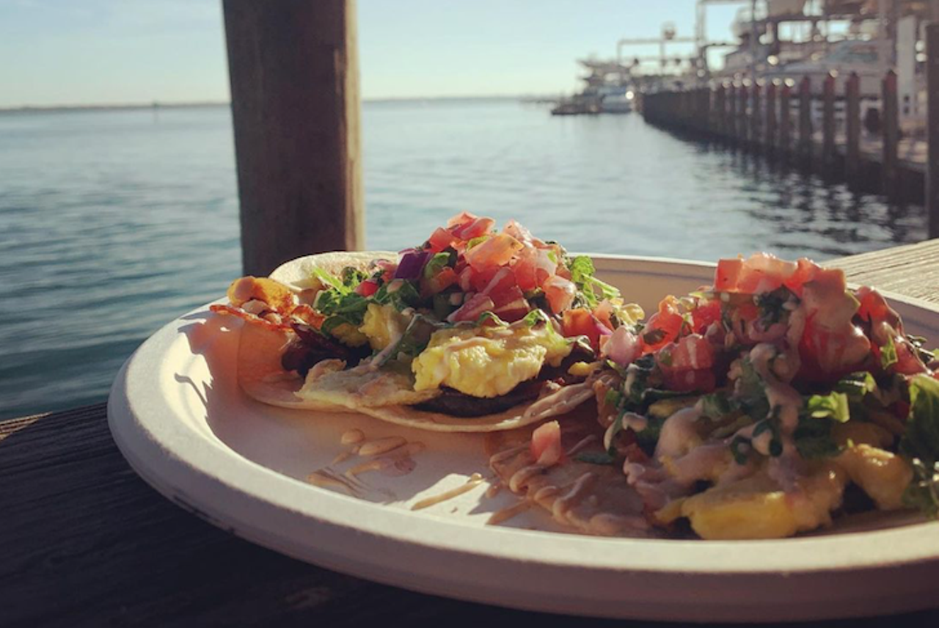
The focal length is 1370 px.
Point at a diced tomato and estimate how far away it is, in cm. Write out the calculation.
Position in the image: (754, 273)
Opposite edges: (714, 279), (808, 268)
Apparent span = √((808 - 714)² + (279 - 268)²) = 95 px
True span ≈ 2.6 cm
Distance from the camera = focal length × true span / apparent span = 1370 × 2.6 / 95 = 37.5 cm
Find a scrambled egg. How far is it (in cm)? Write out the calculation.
Position in the image: (763, 506)
Opposite edges: (661, 517), (843, 491)
Apparent span = √((843 - 661)² + (517 - 491)²) = 184 px
True span ≈ 4.5 cm
Distance from the camera = focal length × true span / apparent span = 1370 × 4.5 / 184 = 33.5 cm
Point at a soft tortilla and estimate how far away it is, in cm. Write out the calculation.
Position in the image: (288, 384)
Opposite edges: (243, 331), (570, 409)
Apparent span = √((570 - 243)² + (409 - 331)²) = 336 px
True span ≈ 11.2 cm
Distance from the camera = focal length × true span / apparent span = 1370 × 11.2 / 336 = 45.7 cm
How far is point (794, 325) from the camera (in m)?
0.360
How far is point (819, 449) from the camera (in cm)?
34.3
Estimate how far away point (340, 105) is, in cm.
62.8
